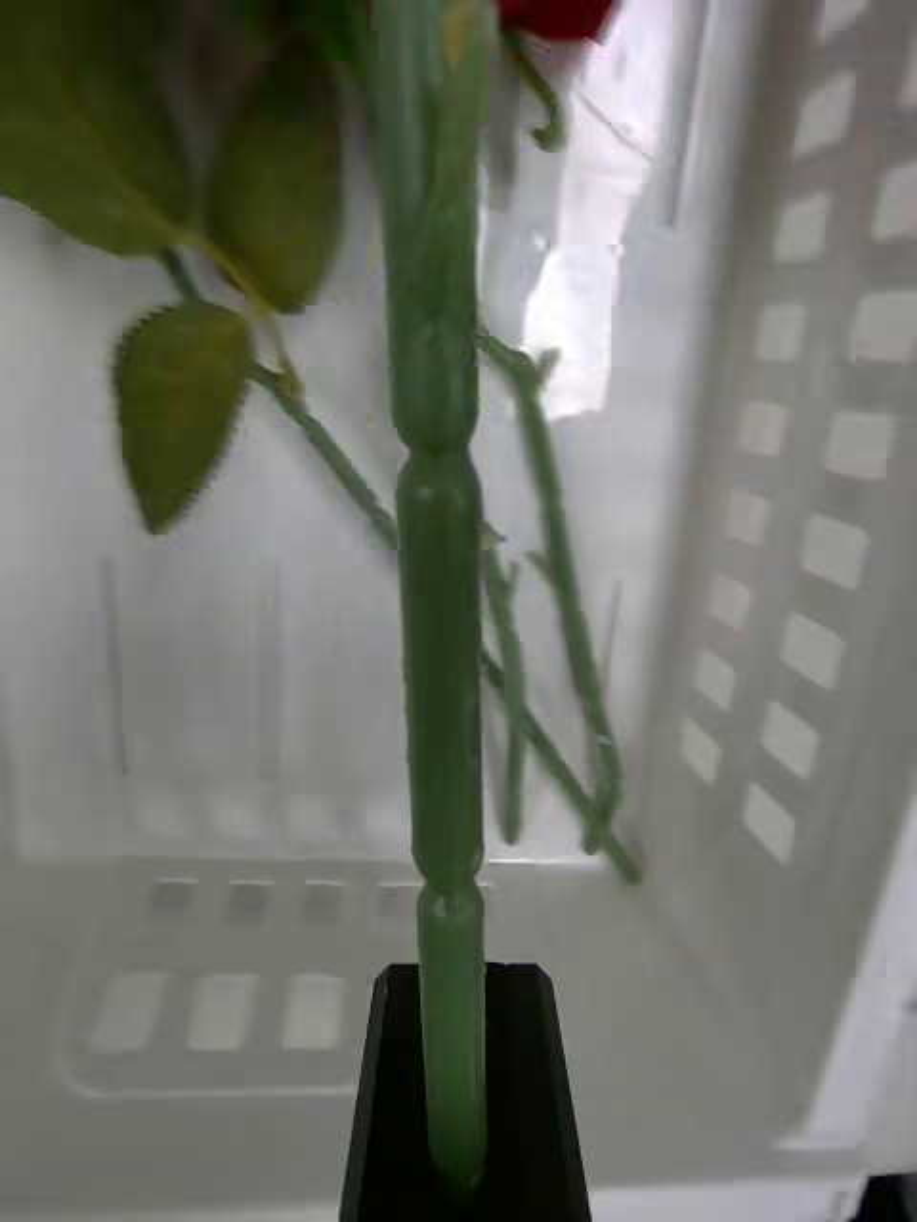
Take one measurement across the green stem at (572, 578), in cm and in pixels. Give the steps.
Physical size ≈ 14.2 cm
Edge pixels: (516, 350), (620, 773)
Size in the image = sqrt((620 - 516)^2 + (773 - 350)^2) = 436 px
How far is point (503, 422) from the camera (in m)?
0.220
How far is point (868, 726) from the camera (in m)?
0.167
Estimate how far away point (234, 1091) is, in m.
0.190
